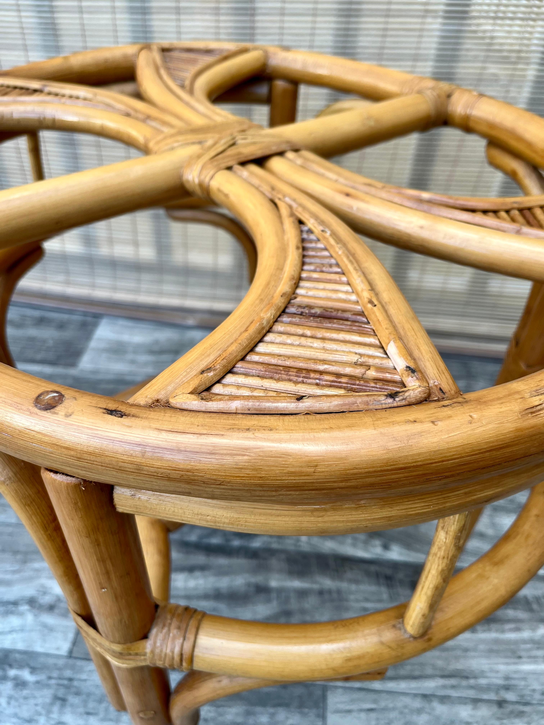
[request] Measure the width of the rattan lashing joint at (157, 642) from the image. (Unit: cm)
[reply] 4.2 cm
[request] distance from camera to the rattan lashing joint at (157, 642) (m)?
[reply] 0.626 m
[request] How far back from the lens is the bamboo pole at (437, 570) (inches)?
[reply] 22.8 in
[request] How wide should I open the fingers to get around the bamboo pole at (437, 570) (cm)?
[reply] 1.9 cm
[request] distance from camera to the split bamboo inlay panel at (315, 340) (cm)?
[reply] 54.7 cm
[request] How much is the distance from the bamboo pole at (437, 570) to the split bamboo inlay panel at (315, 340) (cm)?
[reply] 17.7 cm
